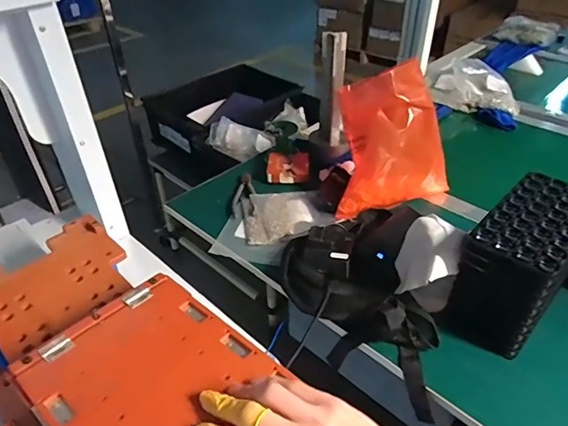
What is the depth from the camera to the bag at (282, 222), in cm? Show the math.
Edge pixels: (243, 224), (334, 218)
Real size across the view ~ 16.5 cm
Size in pixels = sqrt((334 - 243)**2 + (224 - 218)**2) = 91 px
Focal length ~ 440 px
Depth = focal length * real size / size in pixels = 440 * 16.5 / 91 = 79.8 cm
